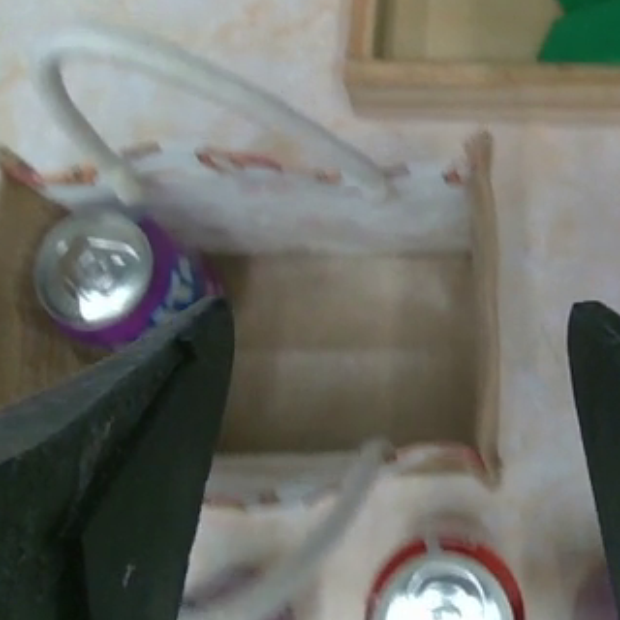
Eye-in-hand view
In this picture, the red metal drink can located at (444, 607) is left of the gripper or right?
right
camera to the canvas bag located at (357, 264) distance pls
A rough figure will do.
roughly 451 mm
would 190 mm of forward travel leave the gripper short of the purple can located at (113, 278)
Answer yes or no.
no
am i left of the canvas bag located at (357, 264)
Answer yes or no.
no
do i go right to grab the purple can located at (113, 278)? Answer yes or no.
no
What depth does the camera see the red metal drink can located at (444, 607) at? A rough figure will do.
roughly 294 mm
